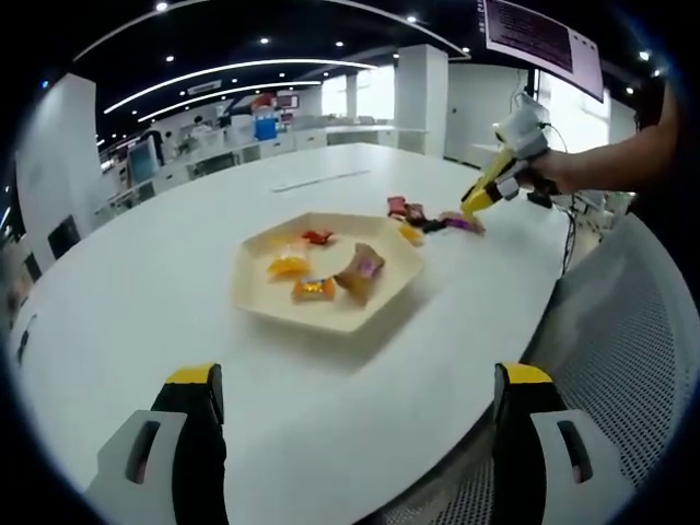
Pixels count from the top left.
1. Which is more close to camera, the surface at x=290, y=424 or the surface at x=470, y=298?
the surface at x=290, y=424
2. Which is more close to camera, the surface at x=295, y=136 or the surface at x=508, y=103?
the surface at x=295, y=136
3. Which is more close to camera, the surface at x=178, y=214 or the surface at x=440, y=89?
the surface at x=178, y=214
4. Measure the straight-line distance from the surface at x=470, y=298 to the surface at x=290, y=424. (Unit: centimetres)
21.8 centimeters
